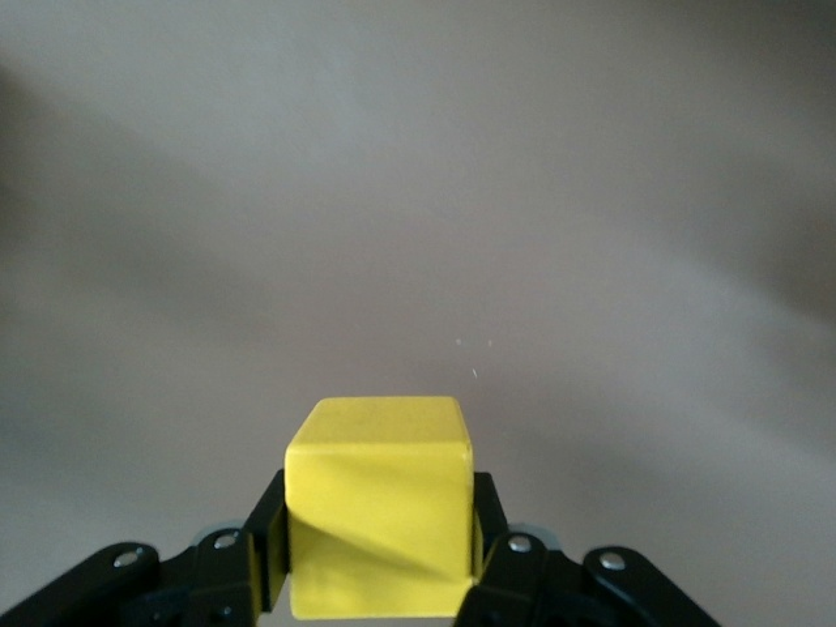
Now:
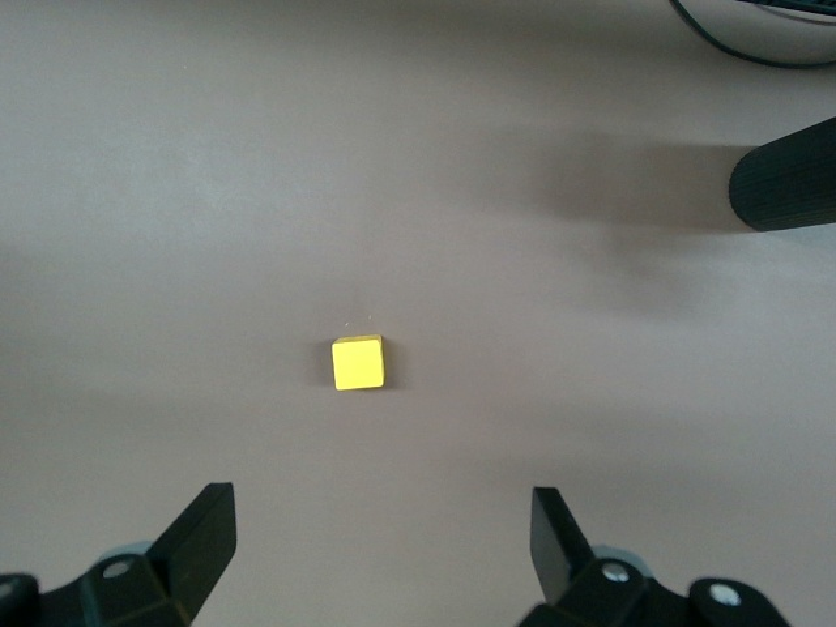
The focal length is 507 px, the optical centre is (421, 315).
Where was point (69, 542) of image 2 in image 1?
[48, 472]
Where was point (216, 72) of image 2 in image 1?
out of view
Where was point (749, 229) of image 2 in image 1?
out of view
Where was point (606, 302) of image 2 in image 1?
[794, 426]
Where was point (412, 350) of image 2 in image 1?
[526, 399]
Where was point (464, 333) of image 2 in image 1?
[599, 401]
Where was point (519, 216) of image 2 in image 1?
[730, 280]
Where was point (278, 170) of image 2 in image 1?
[442, 113]
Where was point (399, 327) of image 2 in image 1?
[521, 365]
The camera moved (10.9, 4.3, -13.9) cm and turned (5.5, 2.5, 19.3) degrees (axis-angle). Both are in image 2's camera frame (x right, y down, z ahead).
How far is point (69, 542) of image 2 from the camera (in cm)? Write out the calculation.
In image 1: (48, 472)
Lens distortion: small
Without the rotation = (48, 472) rotated by (-5.5, -2.5, -19.3) degrees = (82, 662)
Disparity in y = 662 - 542 = 120 px
Pixels from centre = 662 - 315 = 347 px
Depth = (focal length · move down - pixels from centre · move ahead) / disparity = (507 · 4.3 - 347 · (-13.9)) / 120 = (2180.1 - (-4823.3)) / 120 = 7003.4 / 120 = 58.4 cm
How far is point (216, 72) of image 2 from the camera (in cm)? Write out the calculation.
In image 1: out of view, so can't triangulate
Estimated depth ≈ 55.1 cm
